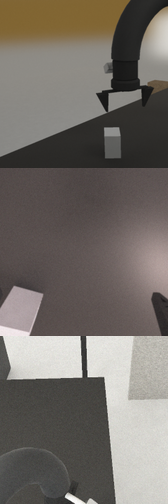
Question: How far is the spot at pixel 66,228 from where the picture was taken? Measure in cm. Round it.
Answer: 17

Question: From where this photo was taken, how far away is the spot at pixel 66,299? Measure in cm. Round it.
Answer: 22

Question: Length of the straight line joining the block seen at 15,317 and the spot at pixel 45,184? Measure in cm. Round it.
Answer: 13

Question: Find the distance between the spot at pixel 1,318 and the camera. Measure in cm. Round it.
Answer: 17

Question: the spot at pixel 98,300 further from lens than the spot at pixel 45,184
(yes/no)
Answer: yes

